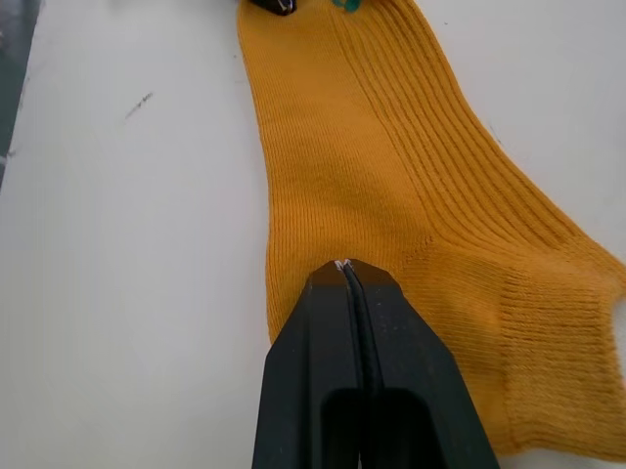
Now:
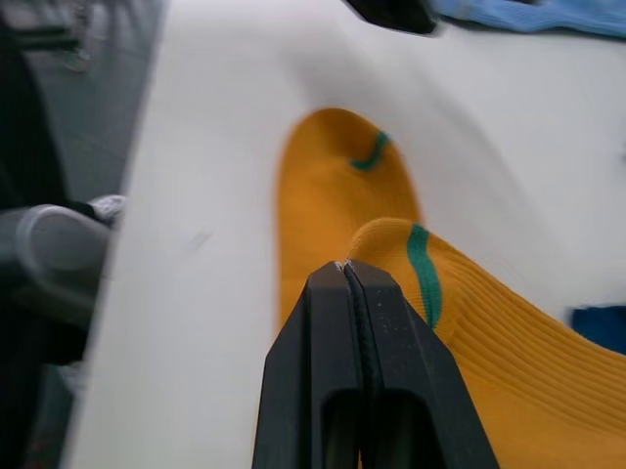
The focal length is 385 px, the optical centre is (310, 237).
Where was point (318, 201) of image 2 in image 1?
[303, 37]
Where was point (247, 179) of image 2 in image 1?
[204, 30]
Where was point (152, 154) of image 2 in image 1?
[68, 15]
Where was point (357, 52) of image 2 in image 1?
out of view
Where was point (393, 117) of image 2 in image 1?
out of view
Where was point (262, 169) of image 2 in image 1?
[222, 18]
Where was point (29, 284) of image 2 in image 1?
out of view
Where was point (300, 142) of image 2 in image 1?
out of view
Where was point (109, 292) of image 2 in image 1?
[18, 170]
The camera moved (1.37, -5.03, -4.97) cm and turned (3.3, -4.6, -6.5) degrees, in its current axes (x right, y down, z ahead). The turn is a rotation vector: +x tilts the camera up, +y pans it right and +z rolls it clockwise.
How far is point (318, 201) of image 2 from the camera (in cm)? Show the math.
In image 1: (303, 37)
Lens distortion: small
Without the rotation = (303, 37) rotated by (-3.3, 4.6, 6.5) degrees = (355, 66)
Disparity in y = 66 - 201 = -135 px
Pixels from centre = 66 - 237 = -171 px
Depth = (focal length * move down - pixels from centre * move ahead) / disparity = (385 * (-5.03) - (-171) * (-4.97)) / (-135) = (-1936.55 - 849.87) / (-135) = -2786.42 / (-135) = 20.6 cm
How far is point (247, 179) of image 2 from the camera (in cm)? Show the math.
In image 1: (204, 30)
Lens distortion: small
Without the rotation = (204, 30) rotated by (-3.3, 4.6, 6.5) degrees = (261, 52)
Disparity in y = 52 - 179 = -127 px
Pixels from centre = 52 - 237 = -185 px
Depth = (focal length * move down - pixels from centre * move ahead) / disparity = (385 * (-5.03) - (-185) * (-4.97)) / (-127) = (-1936.55 - 919.45) / (-127) = -2856 / (-127) = 22.5 cm
